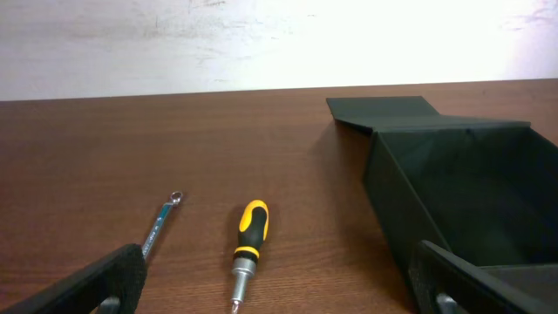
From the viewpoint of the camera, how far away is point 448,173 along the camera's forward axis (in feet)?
1.238

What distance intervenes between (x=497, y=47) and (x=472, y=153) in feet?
1.337

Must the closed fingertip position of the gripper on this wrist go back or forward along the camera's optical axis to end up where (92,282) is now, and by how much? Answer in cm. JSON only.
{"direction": "back", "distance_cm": 2.5}

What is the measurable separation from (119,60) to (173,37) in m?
0.116

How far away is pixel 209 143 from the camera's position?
452 millimetres

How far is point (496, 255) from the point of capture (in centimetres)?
29.5

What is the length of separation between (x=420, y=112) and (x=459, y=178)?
0.642 ft

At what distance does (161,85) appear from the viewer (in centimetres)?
57.4

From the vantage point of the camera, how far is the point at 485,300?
0.062 m

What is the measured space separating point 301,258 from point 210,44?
1.419 ft

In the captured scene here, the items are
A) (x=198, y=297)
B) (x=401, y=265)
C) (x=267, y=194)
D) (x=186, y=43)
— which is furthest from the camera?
(x=186, y=43)

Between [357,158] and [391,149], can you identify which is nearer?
[391,149]

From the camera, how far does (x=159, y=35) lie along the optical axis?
0.518 meters

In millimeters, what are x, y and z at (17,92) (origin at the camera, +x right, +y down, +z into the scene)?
(-514, -129, 549)

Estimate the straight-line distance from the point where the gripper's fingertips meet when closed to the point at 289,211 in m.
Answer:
0.249

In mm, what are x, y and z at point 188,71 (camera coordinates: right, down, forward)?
(-181, -173, 564)

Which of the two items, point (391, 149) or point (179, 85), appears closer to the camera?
point (391, 149)

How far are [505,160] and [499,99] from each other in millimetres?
293

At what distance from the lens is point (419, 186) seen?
0.370 meters

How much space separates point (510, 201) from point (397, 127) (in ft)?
0.589

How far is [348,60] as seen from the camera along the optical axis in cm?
58.8

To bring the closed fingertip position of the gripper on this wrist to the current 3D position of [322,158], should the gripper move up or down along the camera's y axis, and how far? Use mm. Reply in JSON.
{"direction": "up", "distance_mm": 33}

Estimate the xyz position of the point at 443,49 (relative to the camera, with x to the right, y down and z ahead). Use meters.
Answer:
(0.348, -0.230, 0.596)

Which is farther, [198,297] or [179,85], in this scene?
[179,85]

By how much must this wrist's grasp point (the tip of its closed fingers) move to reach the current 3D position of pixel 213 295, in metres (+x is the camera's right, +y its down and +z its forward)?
(-0.060, 0.094, 0.166)

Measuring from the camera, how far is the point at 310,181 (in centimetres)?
38.4

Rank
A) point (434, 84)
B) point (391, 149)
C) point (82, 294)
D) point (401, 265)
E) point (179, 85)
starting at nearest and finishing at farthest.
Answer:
1. point (82, 294)
2. point (401, 265)
3. point (391, 149)
4. point (179, 85)
5. point (434, 84)
